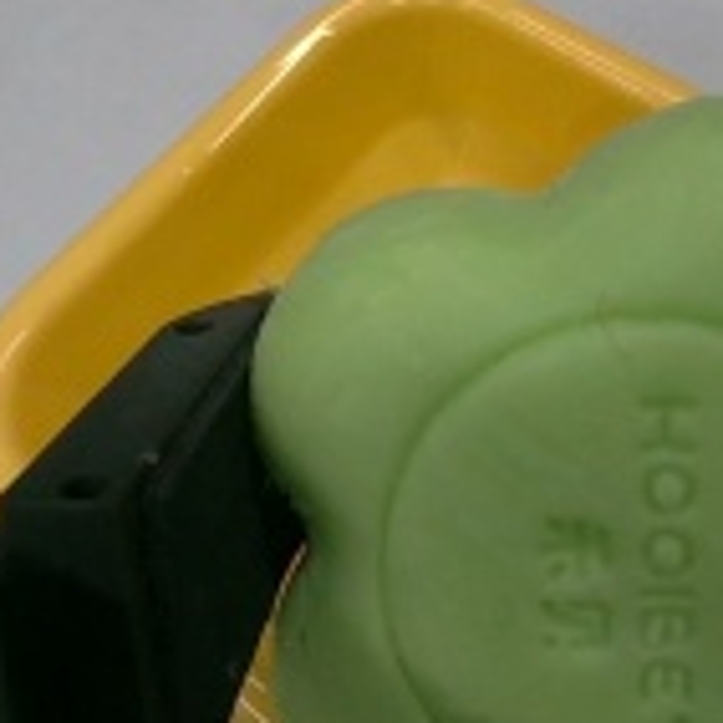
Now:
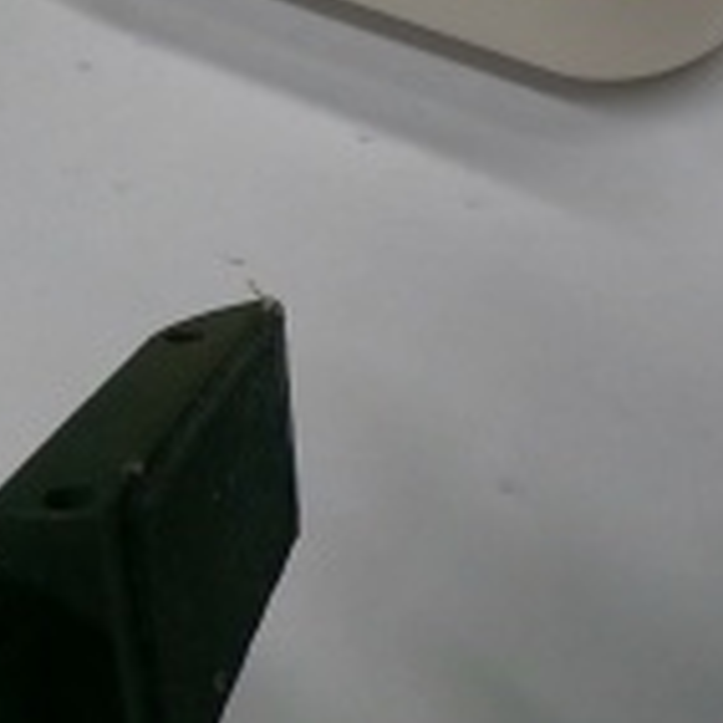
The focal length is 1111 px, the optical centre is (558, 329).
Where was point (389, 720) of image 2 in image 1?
out of view
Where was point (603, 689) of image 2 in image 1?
out of view
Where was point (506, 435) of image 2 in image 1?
out of view
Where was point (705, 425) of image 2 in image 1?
out of view
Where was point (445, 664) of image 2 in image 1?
out of view
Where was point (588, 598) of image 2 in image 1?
out of view
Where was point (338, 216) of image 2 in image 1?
out of view
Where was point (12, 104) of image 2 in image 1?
out of view
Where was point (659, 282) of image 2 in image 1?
out of view
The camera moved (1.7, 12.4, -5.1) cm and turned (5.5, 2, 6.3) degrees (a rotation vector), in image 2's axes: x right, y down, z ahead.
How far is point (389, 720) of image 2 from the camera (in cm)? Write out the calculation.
Same point in image 1: out of view, so can't triangulate
Depth by eye ≈ 12.0 cm
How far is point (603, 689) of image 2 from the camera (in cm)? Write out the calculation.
Same point in image 1: out of view, so can't triangulate
Depth by eye ≈ 12.0 cm
